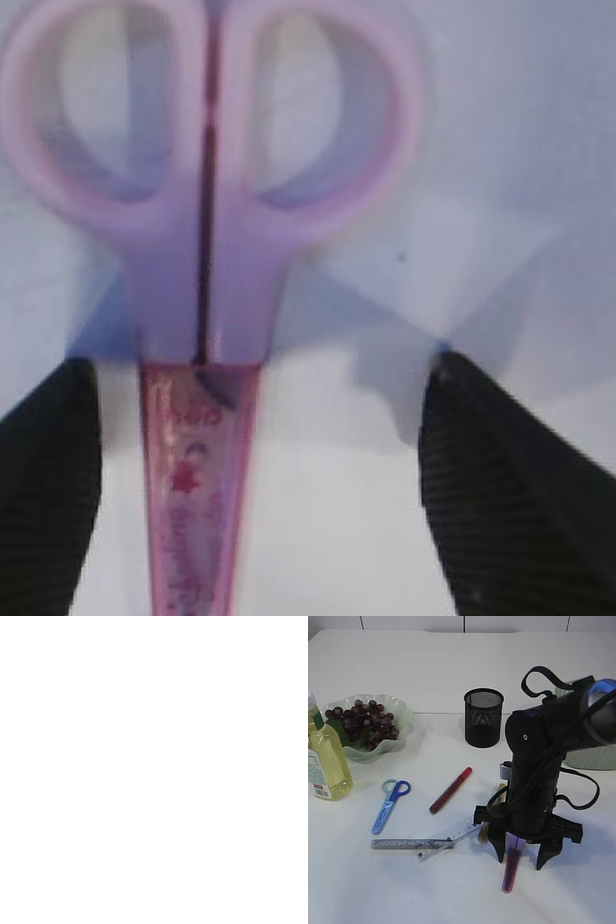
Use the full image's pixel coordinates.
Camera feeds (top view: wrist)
My fingers need to get to the blade sheath at (204,478). Left or right, up or down, forward or back, by how much each? Use centimetres. Tell me briefly. Answer: 0.8 centimeters left, 1.4 centimeters down and 0.7 centimeters back.
